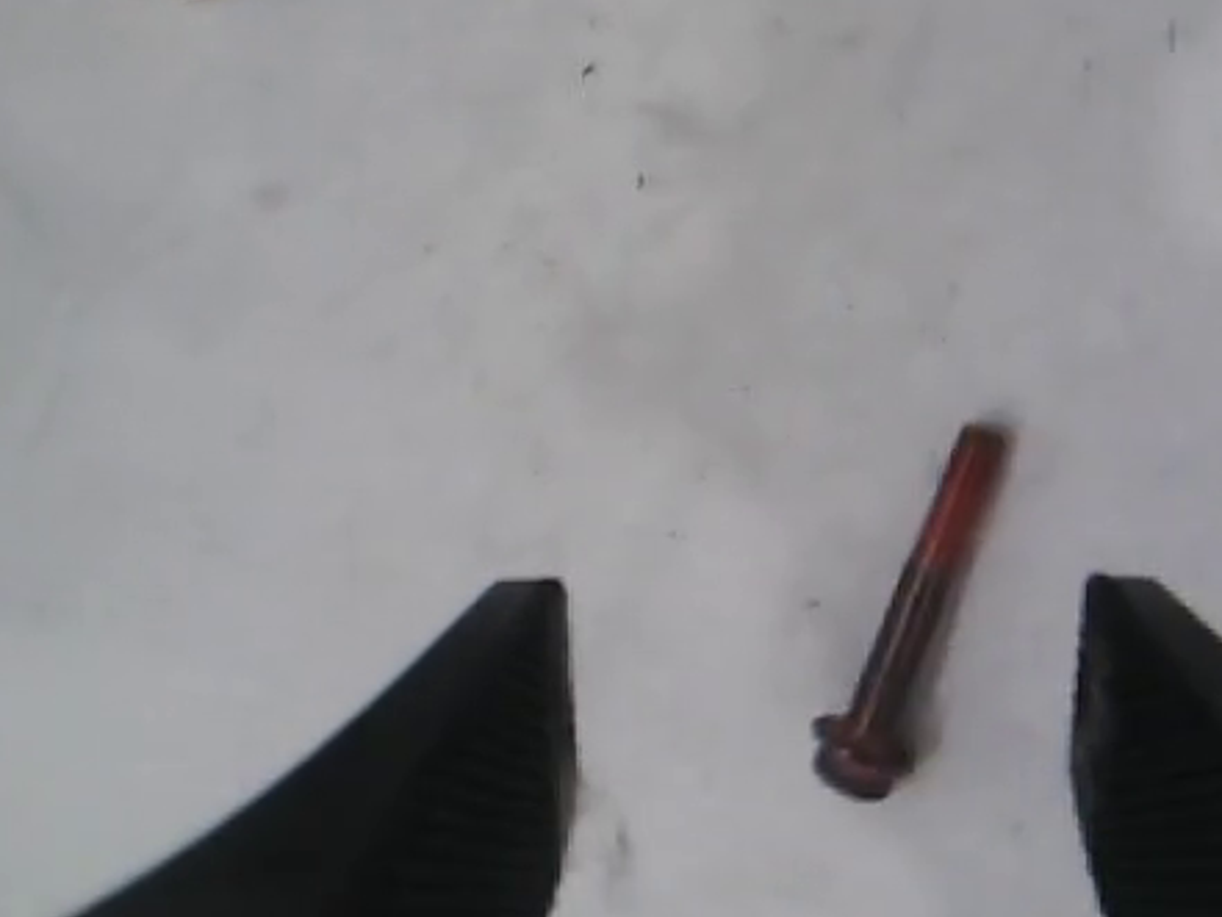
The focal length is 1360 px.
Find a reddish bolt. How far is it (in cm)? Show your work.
Position in the image: (913, 616)
Edge pixels: (848, 796), (962, 428)
Apparent size = √((962 − 848)² + (796 − 428)²) = 385 px
Physical size ≈ 6.7 cm
Distance from the camera = focal length × physical size ÷ apparent size = 1360 × 6.7 ÷ 385 = 23.7 cm
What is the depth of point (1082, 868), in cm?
23.8
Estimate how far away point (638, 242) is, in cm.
29.2
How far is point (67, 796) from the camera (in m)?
0.358
